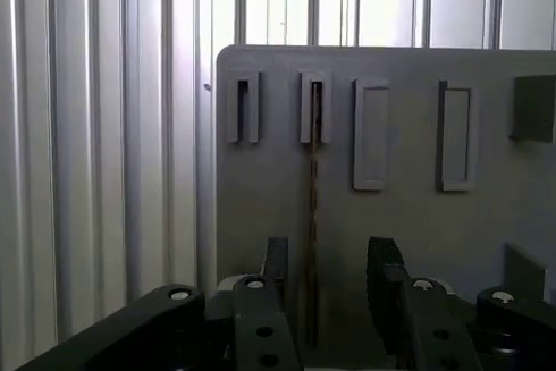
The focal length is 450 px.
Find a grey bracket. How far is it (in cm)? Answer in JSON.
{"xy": [457, 137], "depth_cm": 23.6}
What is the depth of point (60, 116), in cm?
24.5
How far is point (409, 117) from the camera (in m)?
0.240
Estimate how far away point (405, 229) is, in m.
0.245
